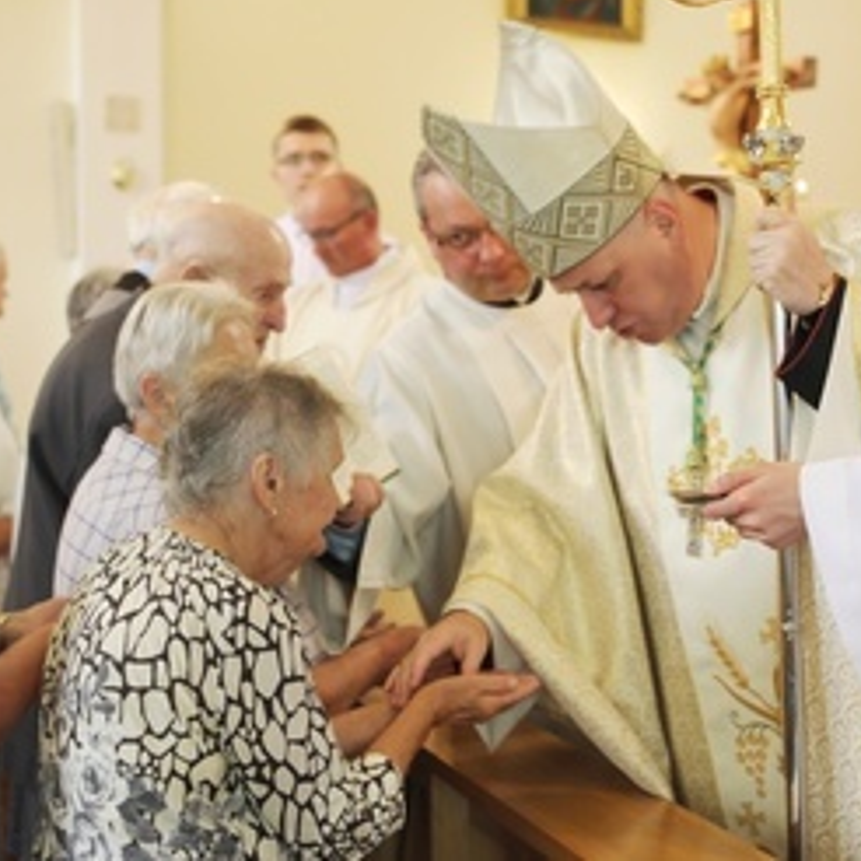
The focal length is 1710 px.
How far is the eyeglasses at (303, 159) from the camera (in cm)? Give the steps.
Opposite edges: (275, 161), (332, 157)
Actual span: about 23.0 cm
Apparent span = sqrt((332 - 275)^2 + (161 - 157)^2) = 57 px
Distance = focal length * actual span / apparent span = 1710 * 23.0 / 57 = 690.0 cm
